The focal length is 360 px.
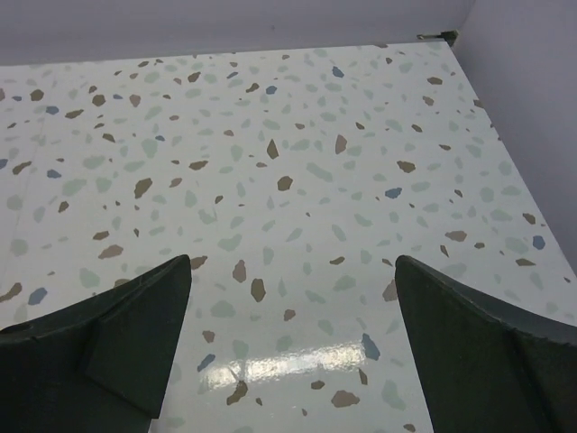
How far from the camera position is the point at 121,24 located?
42.9cm

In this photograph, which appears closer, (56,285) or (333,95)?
(56,285)

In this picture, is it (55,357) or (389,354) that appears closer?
(55,357)

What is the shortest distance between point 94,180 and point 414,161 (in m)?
0.33

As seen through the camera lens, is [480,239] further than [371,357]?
Yes

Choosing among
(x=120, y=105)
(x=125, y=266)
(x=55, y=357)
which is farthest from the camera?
(x=120, y=105)

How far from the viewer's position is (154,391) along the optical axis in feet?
0.36

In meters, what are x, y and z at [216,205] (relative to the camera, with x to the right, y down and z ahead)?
(-0.076, -0.016, 0.343)

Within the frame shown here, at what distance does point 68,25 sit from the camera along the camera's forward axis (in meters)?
0.42

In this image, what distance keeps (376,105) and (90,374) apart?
1.337 feet

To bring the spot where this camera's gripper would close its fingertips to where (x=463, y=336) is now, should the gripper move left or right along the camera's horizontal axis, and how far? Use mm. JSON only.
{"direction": "right", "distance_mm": 45}

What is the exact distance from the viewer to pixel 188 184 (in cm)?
35.3

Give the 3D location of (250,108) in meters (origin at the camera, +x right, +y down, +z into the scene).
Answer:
(-0.052, -0.130, 0.407)

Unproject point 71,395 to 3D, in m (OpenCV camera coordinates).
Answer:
(-0.045, 0.035, 0.070)

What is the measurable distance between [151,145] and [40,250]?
144mm

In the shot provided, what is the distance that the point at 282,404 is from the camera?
10.35 inches

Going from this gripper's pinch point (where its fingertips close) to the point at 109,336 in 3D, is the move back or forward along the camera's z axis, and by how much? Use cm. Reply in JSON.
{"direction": "back", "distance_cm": 6.5}

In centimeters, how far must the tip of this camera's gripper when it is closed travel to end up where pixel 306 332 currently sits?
15.8

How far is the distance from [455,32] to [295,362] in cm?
51.7

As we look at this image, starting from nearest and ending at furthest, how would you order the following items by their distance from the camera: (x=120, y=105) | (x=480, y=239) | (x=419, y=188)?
1. (x=480, y=239)
2. (x=419, y=188)
3. (x=120, y=105)

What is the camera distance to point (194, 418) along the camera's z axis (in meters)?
0.26

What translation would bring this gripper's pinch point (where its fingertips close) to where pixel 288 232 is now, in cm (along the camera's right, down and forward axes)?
(-0.5, -0.8, 18.4)

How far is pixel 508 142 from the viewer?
440 millimetres

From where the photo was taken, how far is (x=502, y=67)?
1.447 feet

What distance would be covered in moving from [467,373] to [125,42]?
51.5cm

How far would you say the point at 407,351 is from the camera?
11.26 inches

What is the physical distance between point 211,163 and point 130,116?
116mm
